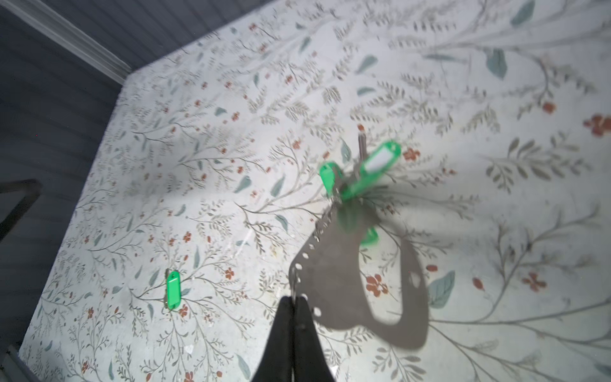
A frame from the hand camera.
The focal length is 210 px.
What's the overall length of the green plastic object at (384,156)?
0.081 meters
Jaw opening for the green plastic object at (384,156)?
0.024 meters
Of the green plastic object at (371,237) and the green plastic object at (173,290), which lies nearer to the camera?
The green plastic object at (371,237)
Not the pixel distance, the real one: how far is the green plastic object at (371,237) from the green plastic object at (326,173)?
0.086 meters
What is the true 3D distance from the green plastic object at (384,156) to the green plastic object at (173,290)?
0.331 meters
